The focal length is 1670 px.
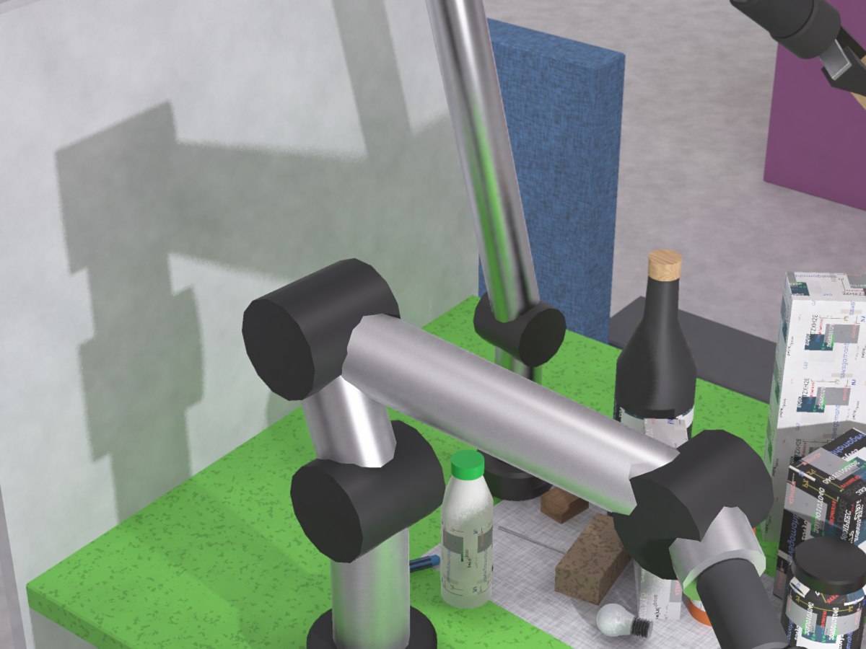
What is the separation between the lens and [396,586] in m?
1.412

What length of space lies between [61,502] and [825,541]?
2.327ft

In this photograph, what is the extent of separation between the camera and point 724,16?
5.330 meters

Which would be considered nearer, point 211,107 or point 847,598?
point 847,598

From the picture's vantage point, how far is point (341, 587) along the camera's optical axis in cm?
141.3

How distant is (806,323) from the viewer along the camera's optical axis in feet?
4.982

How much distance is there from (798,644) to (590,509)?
0.307 metres

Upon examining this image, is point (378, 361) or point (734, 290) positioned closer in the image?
point (378, 361)

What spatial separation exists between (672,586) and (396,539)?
28.9 centimetres

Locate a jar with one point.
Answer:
[825, 595]

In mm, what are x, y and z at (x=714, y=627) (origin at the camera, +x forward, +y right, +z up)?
(1245, 210, -226)

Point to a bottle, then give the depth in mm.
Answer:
(466, 533), 1513 mm

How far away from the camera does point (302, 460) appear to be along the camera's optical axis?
176.6 centimetres

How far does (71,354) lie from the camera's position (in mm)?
1542

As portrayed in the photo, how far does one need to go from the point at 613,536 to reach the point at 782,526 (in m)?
0.164

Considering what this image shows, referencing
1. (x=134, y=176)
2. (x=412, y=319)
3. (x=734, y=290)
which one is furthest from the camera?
(x=734, y=290)

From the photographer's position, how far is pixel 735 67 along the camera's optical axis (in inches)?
195.05

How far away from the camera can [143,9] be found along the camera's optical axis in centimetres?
148.0

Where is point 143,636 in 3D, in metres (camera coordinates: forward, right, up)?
(1.525, -0.263, -0.285)
